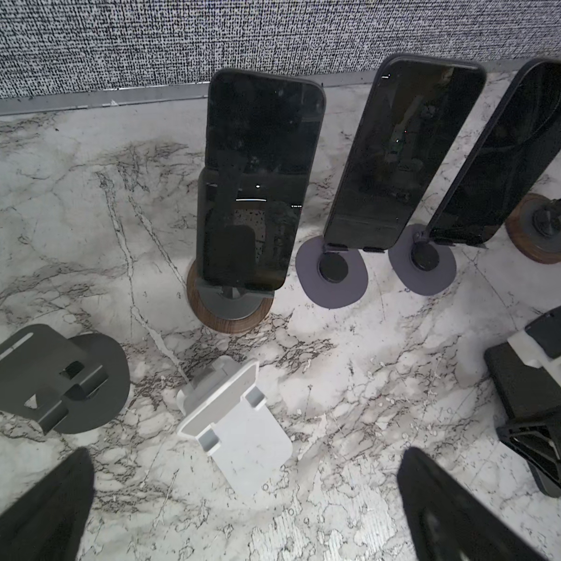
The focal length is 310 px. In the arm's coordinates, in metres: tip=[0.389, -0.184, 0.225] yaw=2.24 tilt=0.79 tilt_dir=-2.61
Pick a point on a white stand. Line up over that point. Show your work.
White stand: at (229, 388)
Spot straight below the gripper: (210, 419)
Gap right in the image ~ 0.006 m
Gap up in the image ~ 0.024 m
Image right, in the arm's axes = (cos(yaw), sin(yaw)) = (cos(2.24), sin(2.24)) = (-0.620, 0.784)
Image up, in the arm's axes = (-sin(yaw), cos(yaw)) = (-0.784, -0.620)
Move = gap right * image right + gap up * image up = 0.006 * (-0.620, 0.784) + 0.024 * (-0.784, -0.620) = (-0.023, -0.010) m
New position = tip + move = (0.389, -0.184) + (-0.023, -0.010) = (0.366, -0.194) m
Length of the move = sqrt((-0.023)**2 + (-0.010)**2) = 0.025 m
Lined up to begin with (within 0.02 m)? 0.025 >= 0.02, so no
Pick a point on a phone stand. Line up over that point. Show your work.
Phone stand: at (52, 378)
Spot straight below the gripper: (210, 419)
Gap right in the image ~ -0.118 m
Gap up in the image ~ 0.032 m
Image right, in the arm's axes = (cos(yaw), sin(yaw)) = (cos(2.24), sin(2.24)) = (-0.620, 0.784)
Image up, in the arm's axes = (-sin(yaw), cos(yaw)) = (-0.784, -0.620)
Move = gap right * image right + gap up * image up = -0.118 * (-0.620, 0.784) + 0.032 * (-0.784, -0.620) = (0.048, -0.112) m
New position = tip + move = (0.389, -0.184) + (0.048, -0.112) = (0.437, -0.296) m
Length of the move = sqrt(0.048**2 + (-0.112)**2) = 0.122 m
Lined up to begin with (within 0.02 m)? 0.122 >= 0.02, so no
